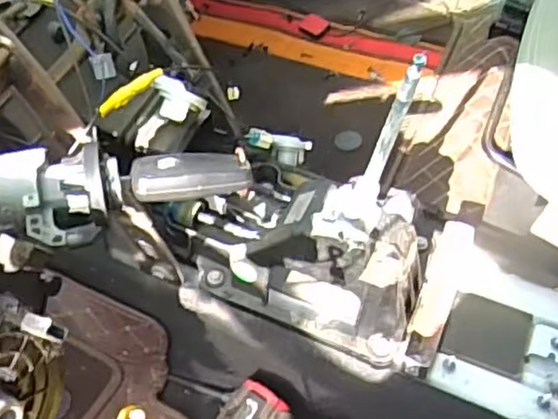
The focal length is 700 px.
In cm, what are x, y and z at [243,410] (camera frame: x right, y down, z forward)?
(-3.6, 20.2, 70.0)

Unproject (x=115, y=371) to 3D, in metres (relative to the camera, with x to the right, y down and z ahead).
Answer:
(-0.190, 0.188, 0.809)

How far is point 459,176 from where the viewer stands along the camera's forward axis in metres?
0.909

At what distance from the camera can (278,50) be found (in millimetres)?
1119

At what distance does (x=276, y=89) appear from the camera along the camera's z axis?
42.37 inches

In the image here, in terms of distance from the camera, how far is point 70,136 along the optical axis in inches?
24.23

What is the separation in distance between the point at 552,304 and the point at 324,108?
1.473 feet

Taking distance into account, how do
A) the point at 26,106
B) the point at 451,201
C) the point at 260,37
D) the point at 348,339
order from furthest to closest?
the point at 260,37 → the point at 451,201 → the point at 348,339 → the point at 26,106

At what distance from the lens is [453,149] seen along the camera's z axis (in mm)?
942

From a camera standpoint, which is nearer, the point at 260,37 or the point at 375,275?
the point at 375,275

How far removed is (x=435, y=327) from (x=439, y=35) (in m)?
0.573

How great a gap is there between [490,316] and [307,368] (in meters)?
0.212

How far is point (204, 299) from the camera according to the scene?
729 mm

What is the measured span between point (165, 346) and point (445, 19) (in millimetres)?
716

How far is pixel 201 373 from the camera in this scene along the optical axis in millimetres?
784

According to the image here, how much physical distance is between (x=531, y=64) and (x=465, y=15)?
42.2cm

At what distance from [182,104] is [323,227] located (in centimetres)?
17.5

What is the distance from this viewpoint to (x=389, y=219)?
659 mm

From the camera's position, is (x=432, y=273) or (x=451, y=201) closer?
(x=432, y=273)

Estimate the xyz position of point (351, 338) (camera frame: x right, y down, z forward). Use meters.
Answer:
(0.074, 0.131, 0.709)

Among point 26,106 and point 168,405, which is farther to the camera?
point 168,405

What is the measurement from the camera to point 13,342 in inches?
11.19

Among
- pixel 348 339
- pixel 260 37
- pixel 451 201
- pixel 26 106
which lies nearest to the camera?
pixel 26 106
